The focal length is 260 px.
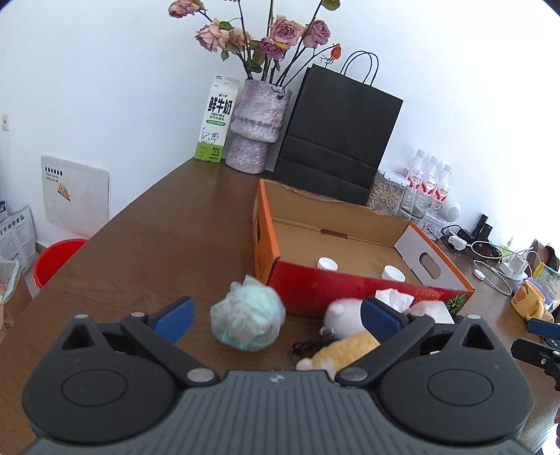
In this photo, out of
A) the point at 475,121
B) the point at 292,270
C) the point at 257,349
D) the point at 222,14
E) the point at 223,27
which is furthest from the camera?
the point at 475,121

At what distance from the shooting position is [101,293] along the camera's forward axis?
0.715 ft

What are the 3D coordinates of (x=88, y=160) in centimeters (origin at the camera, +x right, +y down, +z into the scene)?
(-70.5, -27.5, 75.9)

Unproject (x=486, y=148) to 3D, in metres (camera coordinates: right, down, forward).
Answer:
(0.754, -0.311, 0.685)

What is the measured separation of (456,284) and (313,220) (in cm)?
28.3

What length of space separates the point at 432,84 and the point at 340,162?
428 millimetres

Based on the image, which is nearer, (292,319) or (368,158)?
(292,319)

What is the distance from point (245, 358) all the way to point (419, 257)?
396 millimetres

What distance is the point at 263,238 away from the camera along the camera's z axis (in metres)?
0.298

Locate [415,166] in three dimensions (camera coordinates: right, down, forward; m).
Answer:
(0.423, -0.208, 0.706)

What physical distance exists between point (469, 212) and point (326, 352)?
3.124ft

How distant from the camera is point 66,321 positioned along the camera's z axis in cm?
17.3

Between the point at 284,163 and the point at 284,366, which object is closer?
the point at 284,366

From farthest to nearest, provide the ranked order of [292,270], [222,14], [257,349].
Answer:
[222,14], [292,270], [257,349]

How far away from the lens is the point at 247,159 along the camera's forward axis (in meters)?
0.658

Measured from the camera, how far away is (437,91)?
62.1cm

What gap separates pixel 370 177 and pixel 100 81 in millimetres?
932

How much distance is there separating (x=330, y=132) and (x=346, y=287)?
474 mm

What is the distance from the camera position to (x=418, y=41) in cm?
55.1

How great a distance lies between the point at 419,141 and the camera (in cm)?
70.5

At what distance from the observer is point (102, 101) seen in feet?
2.170

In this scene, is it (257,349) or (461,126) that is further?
(461,126)

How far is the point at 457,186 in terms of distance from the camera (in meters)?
0.761
